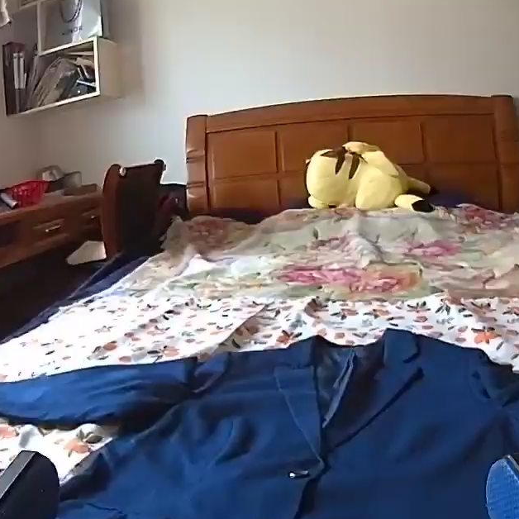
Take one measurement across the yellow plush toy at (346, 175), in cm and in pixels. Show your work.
Actual size: about 38.3 cm
Opposite edges: (306, 175), (408, 176)
Apparent size = sqrt((408 - 306)^2 + (176 - 175)^2) = 102 px
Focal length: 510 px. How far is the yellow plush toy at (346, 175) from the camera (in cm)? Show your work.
Distance = focal length * actual size / apparent size = 510 * 38.3 / 102 = 191.5 cm
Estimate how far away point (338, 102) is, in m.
2.007
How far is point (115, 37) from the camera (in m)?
2.075
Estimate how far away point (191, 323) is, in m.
0.978
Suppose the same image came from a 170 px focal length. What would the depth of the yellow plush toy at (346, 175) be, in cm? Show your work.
Distance = focal length * actual size / apparent size = 170 * 38.3 / 102 = 63.8 cm
